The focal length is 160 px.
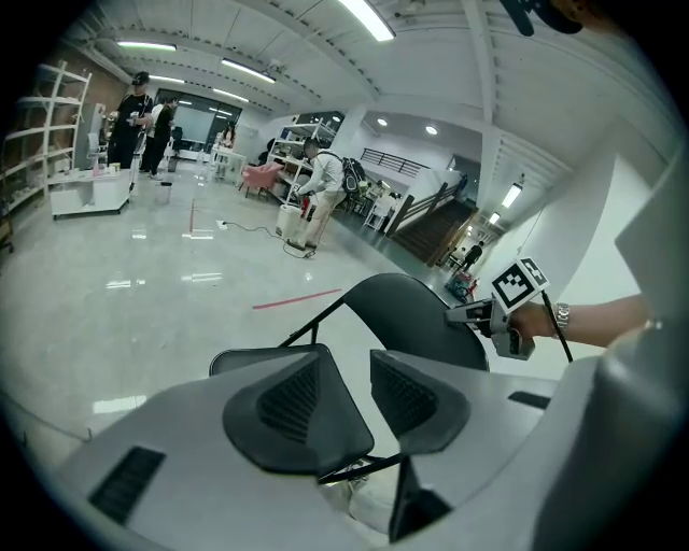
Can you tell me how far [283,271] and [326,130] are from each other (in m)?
3.082

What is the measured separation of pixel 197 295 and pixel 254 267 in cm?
57.1

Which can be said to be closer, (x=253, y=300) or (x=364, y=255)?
(x=253, y=300)

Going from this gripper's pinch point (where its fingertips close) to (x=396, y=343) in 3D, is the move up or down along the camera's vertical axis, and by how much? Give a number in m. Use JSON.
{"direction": "down", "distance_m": 0.122}

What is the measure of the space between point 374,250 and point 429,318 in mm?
2366

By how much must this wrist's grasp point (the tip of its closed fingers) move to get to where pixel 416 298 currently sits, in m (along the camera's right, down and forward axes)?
(0.162, 0.012, 0.277)

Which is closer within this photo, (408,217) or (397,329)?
(397,329)

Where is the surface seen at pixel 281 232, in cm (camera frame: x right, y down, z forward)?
(-91.3, -54.8, 211.1)

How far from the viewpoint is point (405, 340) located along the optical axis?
356mm

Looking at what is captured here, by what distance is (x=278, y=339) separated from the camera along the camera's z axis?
3.023ft

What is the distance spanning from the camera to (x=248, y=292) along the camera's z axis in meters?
1.095

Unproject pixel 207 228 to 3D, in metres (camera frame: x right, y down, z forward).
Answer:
(-1.560, -0.490, 1.441)

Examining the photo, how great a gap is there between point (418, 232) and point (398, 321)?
4925mm

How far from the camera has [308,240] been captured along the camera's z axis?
6.879 ft

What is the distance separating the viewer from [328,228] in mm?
3264

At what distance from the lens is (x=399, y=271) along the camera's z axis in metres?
2.415

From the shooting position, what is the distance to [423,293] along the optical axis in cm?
38.9

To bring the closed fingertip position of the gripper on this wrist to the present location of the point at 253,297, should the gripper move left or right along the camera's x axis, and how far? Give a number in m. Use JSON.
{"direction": "left", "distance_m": 0.697}

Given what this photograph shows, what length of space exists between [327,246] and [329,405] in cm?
233.2

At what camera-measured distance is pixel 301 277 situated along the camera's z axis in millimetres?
1587

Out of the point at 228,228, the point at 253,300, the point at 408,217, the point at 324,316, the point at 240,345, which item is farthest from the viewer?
the point at 408,217

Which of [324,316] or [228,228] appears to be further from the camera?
[228,228]

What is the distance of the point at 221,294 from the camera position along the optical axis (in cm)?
95.5

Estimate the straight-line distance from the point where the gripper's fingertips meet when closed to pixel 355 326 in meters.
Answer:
1.308

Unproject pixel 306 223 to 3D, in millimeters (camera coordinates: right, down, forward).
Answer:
(-849, -1009, 3180)

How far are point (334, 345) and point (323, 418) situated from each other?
758 millimetres

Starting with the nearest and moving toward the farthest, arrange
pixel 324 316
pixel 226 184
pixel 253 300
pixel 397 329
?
pixel 397 329, pixel 324 316, pixel 253 300, pixel 226 184
